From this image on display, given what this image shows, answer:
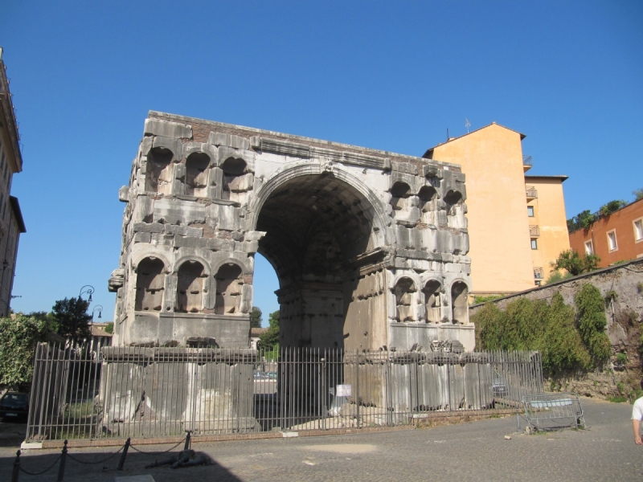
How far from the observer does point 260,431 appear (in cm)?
1210

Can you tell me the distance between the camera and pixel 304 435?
12211 millimetres

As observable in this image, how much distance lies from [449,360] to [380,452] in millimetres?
5089

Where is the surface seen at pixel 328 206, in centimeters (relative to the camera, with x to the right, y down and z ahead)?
(21, -106, 1702)

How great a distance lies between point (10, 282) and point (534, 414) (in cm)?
3678

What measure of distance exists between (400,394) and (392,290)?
2711 millimetres

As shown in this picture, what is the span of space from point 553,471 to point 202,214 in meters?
9.08

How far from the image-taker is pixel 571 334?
59.4 ft

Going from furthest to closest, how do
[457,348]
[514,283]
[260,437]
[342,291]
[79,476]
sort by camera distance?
[514,283] > [342,291] > [457,348] > [260,437] > [79,476]

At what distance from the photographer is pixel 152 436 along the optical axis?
1115cm

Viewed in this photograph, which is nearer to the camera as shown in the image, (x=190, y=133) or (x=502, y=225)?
(x=190, y=133)

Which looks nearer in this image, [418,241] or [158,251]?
[158,251]

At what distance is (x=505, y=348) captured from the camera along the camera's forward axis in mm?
21156

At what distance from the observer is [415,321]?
15086mm

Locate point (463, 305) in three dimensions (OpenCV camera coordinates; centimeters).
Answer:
(405, 185, 1603)

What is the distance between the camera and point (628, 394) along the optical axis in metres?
15.9

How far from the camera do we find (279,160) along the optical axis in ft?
47.9

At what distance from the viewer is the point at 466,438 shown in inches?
449

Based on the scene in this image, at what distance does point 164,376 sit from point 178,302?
1.82 m

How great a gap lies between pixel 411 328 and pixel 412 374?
4.40 feet

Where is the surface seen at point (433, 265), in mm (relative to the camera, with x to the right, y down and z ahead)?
(3142, 687, 15719)

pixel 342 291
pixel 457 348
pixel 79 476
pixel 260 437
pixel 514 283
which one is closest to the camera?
pixel 79 476

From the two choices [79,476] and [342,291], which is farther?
[342,291]
